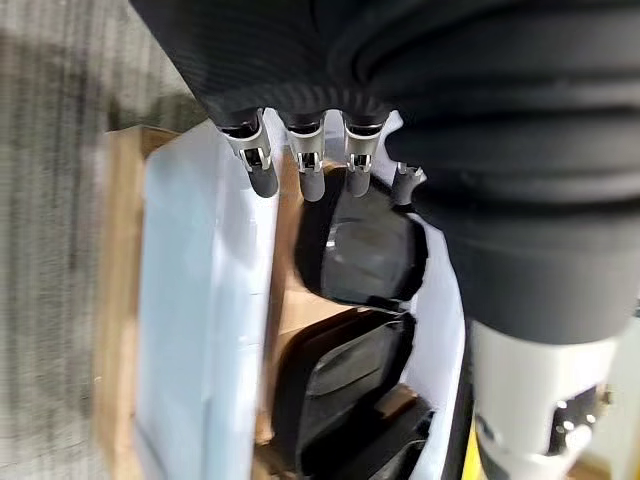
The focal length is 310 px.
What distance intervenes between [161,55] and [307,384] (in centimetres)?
64.4

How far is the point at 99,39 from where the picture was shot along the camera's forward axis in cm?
51.9

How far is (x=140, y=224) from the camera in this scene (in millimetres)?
449

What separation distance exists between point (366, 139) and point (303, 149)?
0.106ft

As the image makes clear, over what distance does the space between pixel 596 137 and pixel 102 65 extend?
0.71 m

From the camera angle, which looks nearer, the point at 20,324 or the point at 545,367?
the point at 545,367

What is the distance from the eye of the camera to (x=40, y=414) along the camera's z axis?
20.33 inches

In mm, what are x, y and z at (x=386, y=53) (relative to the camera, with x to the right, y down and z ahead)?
(10, -35, 54)

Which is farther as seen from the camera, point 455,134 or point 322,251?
point 322,251

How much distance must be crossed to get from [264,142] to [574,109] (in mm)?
109

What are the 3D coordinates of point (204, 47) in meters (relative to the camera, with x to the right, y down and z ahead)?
(-0.027, -0.046, 0.068)

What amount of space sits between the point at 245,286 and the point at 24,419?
568mm

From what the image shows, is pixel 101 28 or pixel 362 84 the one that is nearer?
pixel 362 84

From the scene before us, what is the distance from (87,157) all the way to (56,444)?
0.49 meters

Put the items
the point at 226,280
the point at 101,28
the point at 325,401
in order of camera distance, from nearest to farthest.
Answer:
1. the point at 226,280
2. the point at 325,401
3. the point at 101,28

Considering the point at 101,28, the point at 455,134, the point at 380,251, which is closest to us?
the point at 455,134

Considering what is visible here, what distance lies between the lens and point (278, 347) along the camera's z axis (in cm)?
31.4

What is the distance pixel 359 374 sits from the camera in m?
0.40

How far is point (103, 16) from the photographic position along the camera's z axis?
0.52m

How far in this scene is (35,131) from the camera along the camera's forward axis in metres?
0.48

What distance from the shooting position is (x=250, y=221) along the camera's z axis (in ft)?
0.74

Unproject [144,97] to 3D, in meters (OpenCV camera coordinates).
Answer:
(-0.332, -0.293, 0.572)

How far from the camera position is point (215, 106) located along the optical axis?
9.2 cm
